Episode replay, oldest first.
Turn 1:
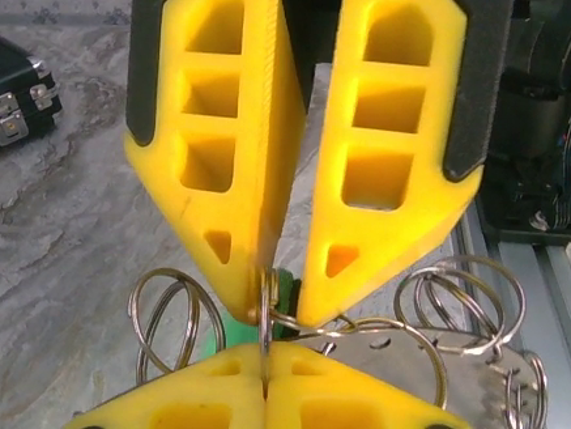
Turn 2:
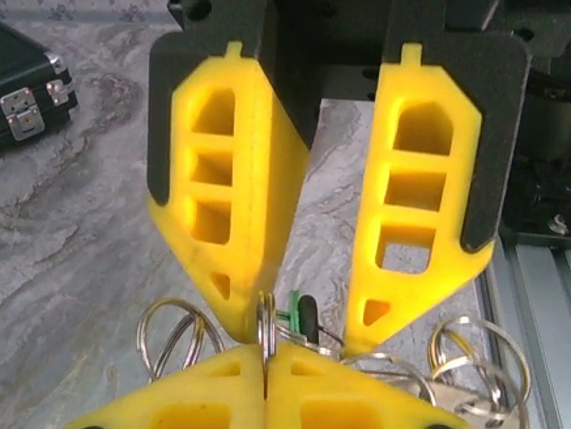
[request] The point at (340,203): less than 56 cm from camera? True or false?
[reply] True.
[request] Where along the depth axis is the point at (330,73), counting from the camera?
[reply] About 14.4 cm.
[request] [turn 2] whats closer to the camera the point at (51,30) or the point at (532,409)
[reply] The point at (532,409).
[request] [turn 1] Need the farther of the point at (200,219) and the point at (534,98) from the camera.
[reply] The point at (534,98).
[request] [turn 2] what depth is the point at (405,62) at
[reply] About 9.7 cm.
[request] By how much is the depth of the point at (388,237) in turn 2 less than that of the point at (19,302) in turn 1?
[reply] 20.8 cm.
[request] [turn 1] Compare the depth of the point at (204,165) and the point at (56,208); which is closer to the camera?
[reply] The point at (204,165).
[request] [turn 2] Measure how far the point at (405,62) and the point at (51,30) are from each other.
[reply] About 64.4 cm.
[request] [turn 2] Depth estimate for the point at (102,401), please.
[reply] About 26.8 cm.
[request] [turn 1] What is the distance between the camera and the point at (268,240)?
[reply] About 10.2 cm.
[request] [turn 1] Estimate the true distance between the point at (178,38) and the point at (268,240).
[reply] About 4.2 cm.
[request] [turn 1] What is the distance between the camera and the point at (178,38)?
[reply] About 8.9 cm.
